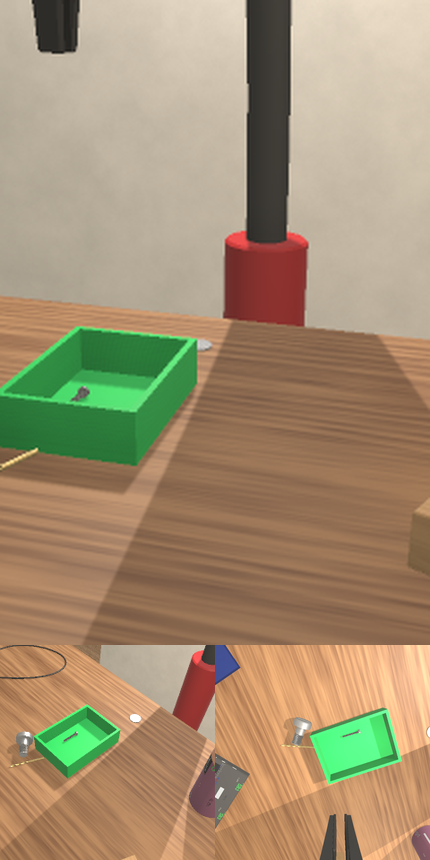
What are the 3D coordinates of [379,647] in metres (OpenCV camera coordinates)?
(0.091, -0.169, 0.320)

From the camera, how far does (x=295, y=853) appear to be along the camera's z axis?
17.43 inches

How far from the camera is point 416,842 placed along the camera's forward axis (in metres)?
0.390

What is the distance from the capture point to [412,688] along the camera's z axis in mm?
335

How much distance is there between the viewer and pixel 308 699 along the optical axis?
1.148 feet

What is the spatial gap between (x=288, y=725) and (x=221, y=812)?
0.217 meters

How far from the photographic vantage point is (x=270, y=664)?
13.31 inches

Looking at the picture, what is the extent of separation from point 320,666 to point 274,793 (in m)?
0.248

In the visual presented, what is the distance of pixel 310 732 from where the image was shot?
0.366 metres

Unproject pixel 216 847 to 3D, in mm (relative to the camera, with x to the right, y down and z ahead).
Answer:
(-224, 202, 448)

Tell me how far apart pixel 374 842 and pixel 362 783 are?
0.463 feet

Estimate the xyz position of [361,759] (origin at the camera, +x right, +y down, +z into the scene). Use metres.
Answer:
(0.073, 0.013, 0.372)

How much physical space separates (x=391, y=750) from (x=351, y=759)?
0.244 ft

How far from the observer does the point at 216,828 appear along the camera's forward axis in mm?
435

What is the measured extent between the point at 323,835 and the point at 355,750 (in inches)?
7.76

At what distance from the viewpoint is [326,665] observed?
0.333 m

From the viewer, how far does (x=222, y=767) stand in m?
0.383
